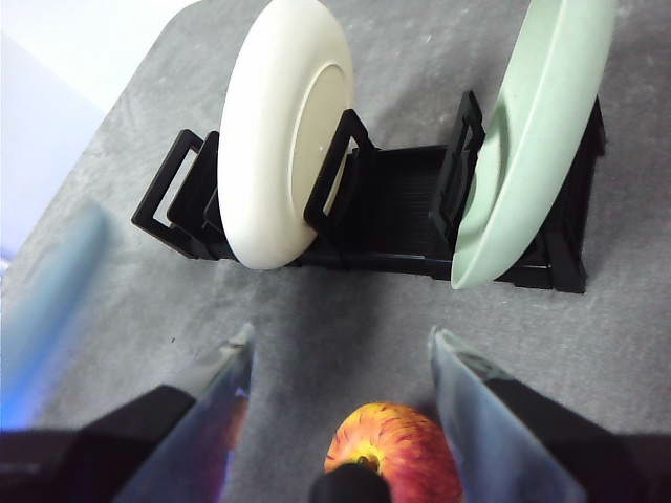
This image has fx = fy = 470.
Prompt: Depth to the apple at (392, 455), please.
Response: ~24 cm

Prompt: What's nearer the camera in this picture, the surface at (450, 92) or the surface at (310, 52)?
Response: The surface at (310, 52)

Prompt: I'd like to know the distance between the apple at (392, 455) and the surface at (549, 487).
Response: ~18 cm

